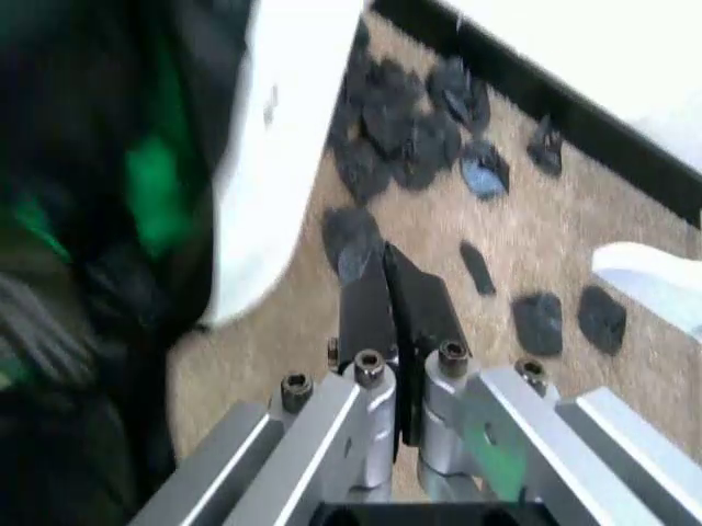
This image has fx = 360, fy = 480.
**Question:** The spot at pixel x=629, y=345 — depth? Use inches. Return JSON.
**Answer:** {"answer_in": 16.0}

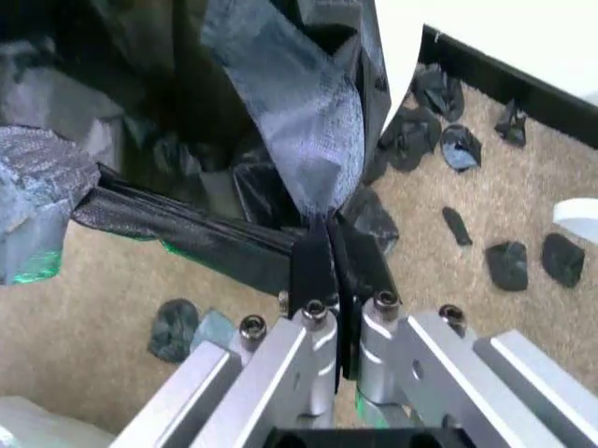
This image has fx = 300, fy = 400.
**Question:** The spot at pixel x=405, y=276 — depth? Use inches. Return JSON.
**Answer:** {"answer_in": 17.0}

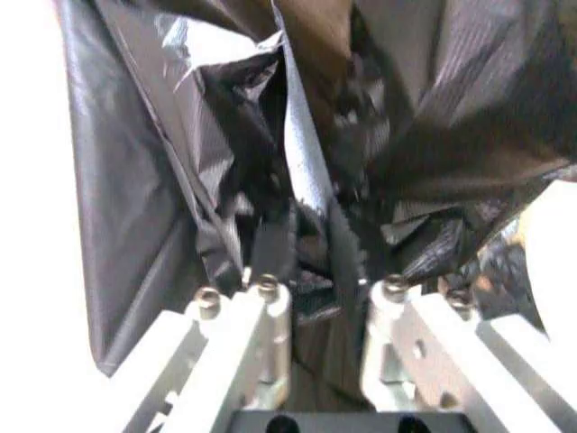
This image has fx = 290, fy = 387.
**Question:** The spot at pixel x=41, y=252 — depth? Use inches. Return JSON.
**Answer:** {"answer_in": 5.9}

